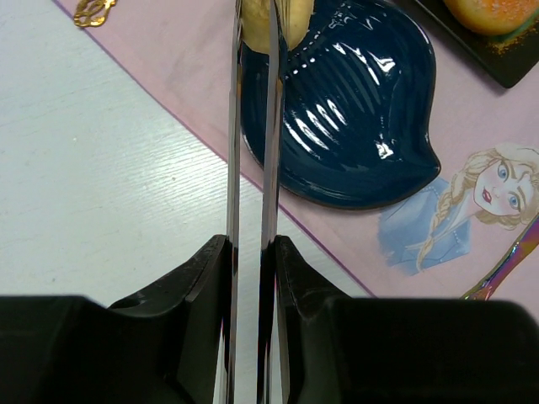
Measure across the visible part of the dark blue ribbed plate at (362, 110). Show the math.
Real size ≈ 11.1 cm
Edge pixels: (285, 104), (430, 104)
Size in the image = 430 − 285 = 145 px
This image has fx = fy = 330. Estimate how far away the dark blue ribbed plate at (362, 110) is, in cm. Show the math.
Distance from the camera = focal length × real size / size in the image = 330 × 11.1 / 145 = 25.3 cm
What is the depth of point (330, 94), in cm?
25.6
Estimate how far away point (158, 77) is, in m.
0.276
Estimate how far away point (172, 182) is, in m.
0.277
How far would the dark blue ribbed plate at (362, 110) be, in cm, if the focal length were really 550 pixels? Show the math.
Distance from the camera = focal length × real size / size in the image = 550 × 11.1 / 145 = 42.1 cm
